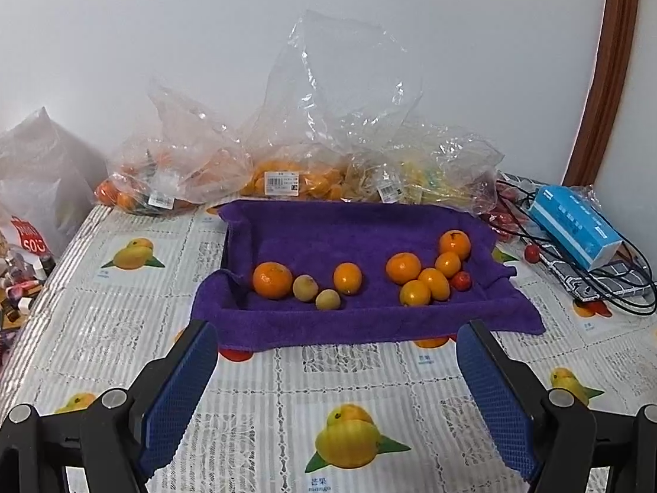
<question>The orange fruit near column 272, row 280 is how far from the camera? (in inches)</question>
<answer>Approximately 14.8 inches.</answer>
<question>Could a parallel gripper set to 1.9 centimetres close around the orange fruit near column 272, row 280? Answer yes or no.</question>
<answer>No.</answer>
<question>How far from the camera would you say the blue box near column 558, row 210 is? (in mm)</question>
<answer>Approximately 510 millimetres.</answer>
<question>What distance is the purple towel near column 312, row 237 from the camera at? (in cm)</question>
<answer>Approximately 49.2 centimetres.</answer>
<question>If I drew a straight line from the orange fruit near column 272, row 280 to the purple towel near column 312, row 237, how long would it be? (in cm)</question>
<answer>Approximately 12.8 centimetres.</answer>
